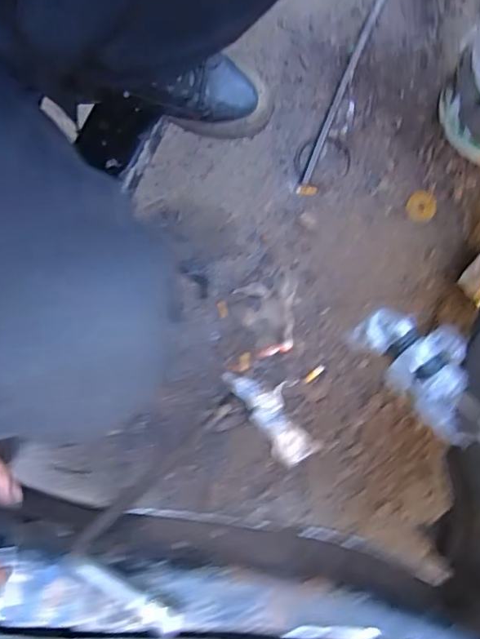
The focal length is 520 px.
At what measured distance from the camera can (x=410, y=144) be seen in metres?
1.031

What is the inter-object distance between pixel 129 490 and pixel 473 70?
96.7cm

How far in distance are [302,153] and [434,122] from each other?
280 millimetres

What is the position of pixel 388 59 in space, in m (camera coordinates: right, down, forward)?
(0.315, -0.552, 1.064)

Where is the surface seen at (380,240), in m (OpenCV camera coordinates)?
(0.281, -0.159, 1.021)

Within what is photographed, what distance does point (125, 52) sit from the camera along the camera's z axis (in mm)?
481

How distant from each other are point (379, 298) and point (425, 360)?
0.450 m

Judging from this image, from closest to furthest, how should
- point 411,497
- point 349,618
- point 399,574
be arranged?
point 349,618
point 399,574
point 411,497

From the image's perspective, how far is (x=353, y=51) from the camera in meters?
1.050

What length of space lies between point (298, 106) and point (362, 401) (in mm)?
617

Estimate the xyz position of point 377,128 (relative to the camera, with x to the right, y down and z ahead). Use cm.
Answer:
(28.4, -39.5, 104.2)

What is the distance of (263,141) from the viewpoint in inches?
41.72

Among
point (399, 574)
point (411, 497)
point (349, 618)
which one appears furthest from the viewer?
point (411, 497)

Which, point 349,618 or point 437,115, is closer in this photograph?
point 349,618

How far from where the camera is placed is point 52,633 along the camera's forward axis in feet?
1.417

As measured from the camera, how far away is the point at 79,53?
477 millimetres

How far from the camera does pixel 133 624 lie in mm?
421

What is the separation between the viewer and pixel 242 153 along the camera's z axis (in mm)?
1055

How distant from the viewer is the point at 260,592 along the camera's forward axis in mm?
417

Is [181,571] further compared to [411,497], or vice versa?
[411,497]

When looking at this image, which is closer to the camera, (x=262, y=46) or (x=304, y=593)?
(x=304, y=593)

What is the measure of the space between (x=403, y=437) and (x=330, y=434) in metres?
0.140

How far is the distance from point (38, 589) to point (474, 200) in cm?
98.4
